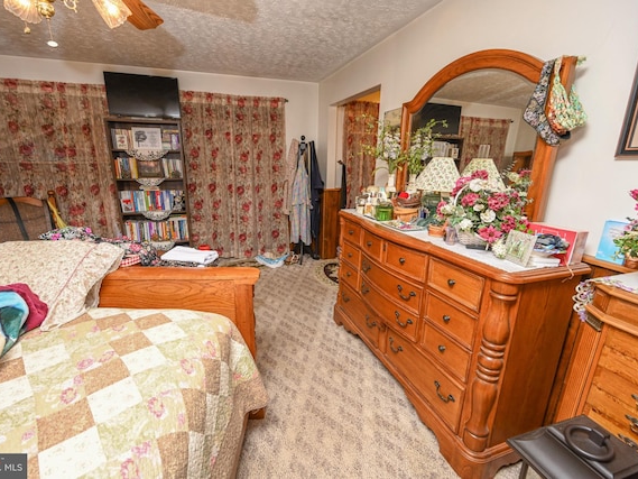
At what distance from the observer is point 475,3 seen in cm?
162

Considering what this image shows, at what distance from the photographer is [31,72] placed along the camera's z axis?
2.86 m

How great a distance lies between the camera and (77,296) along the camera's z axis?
114 centimetres

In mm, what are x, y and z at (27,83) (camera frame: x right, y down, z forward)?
(-3055, -1630, 2824)

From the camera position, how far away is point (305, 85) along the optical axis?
152 inches

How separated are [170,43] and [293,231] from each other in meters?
2.36

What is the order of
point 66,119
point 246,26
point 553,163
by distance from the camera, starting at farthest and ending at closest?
point 66,119
point 246,26
point 553,163

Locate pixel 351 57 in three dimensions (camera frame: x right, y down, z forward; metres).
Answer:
(0.32, -1.83, 2.85)

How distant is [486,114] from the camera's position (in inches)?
63.3

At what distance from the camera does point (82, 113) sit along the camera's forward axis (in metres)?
3.04

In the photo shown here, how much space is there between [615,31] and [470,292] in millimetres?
1129

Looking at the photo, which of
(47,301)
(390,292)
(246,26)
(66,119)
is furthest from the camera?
(66,119)

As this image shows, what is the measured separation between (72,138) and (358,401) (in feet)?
12.8

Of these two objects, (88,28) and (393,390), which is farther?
(88,28)

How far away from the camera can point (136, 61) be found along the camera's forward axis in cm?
295

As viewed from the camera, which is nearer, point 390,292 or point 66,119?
point 390,292

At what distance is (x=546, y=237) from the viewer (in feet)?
3.82

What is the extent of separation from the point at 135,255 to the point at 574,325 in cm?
209

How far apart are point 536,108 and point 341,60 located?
7.20ft

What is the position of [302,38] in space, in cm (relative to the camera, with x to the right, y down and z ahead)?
(-15, -170, 239)

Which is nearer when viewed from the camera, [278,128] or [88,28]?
[88,28]

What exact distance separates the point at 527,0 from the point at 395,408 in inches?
86.7

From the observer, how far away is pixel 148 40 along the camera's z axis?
2.45 m
